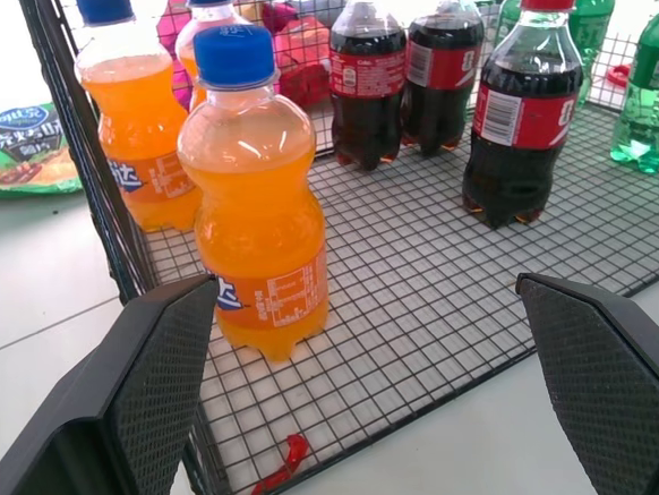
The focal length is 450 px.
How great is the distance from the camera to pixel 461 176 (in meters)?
0.390

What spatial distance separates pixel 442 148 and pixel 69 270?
0.332 meters

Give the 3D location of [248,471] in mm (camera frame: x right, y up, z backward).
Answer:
(-37, -102, -202)

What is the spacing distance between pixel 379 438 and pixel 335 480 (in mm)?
28

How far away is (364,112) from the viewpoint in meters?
0.357

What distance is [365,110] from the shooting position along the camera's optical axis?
1.167 ft

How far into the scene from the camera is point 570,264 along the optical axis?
299mm

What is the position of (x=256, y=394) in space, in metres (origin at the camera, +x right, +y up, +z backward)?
(-0.038, -0.077, -0.233)

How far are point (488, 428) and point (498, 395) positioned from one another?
0.066 feet

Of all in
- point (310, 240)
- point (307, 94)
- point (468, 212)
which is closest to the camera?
point (310, 240)

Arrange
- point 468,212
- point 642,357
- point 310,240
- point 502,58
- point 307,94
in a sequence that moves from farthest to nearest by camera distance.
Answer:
1. point 307,94
2. point 468,212
3. point 502,58
4. point 310,240
5. point 642,357

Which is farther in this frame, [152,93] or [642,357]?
[152,93]

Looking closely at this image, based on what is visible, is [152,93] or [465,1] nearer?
[152,93]

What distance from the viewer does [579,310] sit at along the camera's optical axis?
8.0cm

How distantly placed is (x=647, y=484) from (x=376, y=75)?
12.65 inches

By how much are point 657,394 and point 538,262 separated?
0.259 m

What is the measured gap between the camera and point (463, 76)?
14.37 inches

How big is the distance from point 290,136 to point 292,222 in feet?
0.128

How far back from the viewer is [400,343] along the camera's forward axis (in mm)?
254

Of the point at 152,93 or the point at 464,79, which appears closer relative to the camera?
the point at 152,93

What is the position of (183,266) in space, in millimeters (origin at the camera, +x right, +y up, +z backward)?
(-99, -13, -305)

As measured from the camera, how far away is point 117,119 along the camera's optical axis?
0.921 feet

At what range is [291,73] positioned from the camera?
1.563ft
